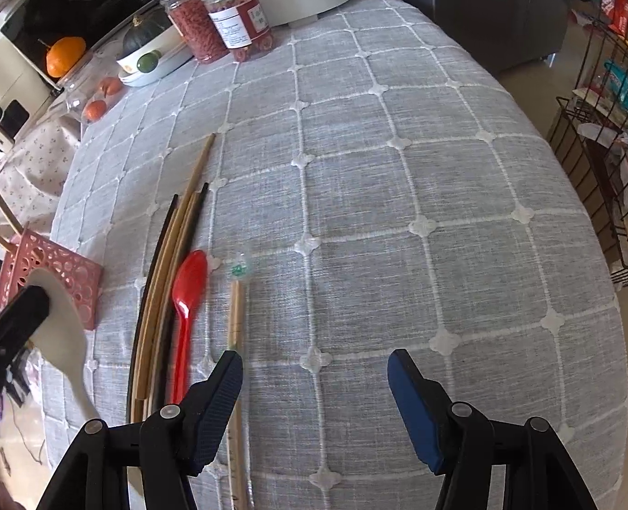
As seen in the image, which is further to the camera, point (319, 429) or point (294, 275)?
point (294, 275)

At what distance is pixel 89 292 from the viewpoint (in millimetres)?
203

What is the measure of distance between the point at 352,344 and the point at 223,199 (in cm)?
14.2

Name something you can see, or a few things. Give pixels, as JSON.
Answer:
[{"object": "white spoon", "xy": [64, 327]}]

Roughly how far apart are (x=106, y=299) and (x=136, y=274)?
0.154 feet

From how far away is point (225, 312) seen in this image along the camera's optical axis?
17.4cm

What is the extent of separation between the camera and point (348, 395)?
137 millimetres

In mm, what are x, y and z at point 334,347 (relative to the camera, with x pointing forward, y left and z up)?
(149, -11, -50)

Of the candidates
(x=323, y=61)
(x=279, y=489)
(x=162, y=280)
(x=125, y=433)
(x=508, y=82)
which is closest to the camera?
(x=125, y=433)

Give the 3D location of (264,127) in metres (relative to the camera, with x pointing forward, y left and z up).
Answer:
(0.228, 0.043, 0.112)

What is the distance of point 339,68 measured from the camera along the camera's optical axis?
0.237 m

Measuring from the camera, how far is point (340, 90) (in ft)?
0.736

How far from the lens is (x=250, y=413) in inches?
5.72

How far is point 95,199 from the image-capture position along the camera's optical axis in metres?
0.268

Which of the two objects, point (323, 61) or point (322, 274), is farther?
point (323, 61)

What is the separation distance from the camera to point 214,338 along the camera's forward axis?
16.9 centimetres

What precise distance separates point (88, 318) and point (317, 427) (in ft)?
0.735

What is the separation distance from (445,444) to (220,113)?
30.7 centimetres
